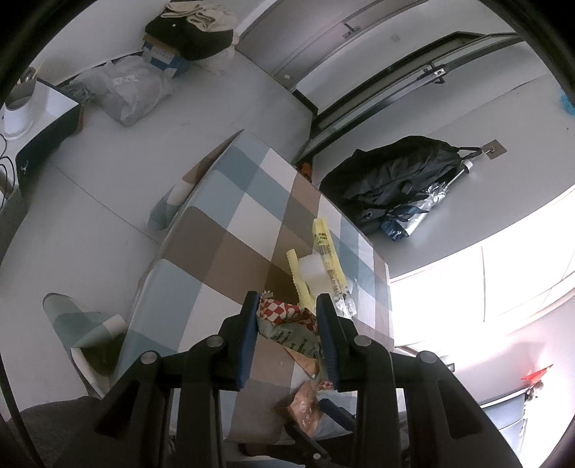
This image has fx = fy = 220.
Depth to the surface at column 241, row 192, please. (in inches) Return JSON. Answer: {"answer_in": 10.0}
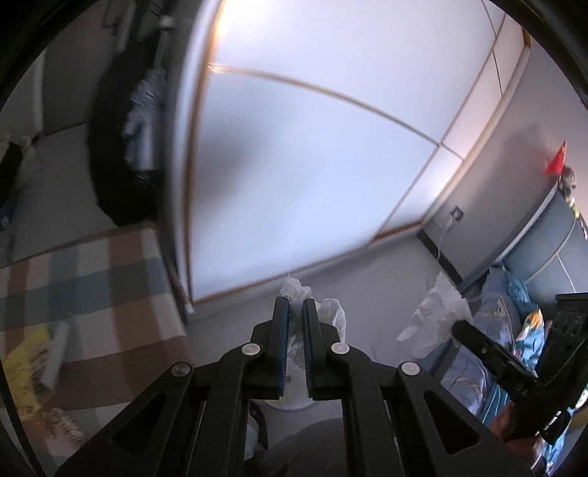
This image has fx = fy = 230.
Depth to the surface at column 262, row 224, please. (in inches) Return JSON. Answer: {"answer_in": 18.3}
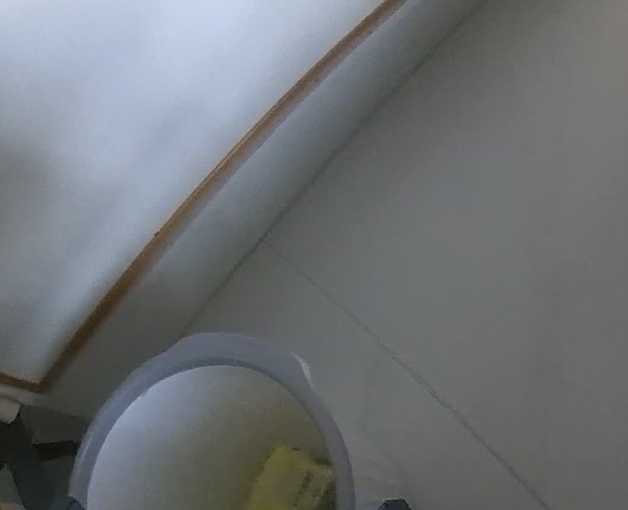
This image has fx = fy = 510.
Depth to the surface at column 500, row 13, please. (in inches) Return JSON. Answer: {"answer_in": 24.3}
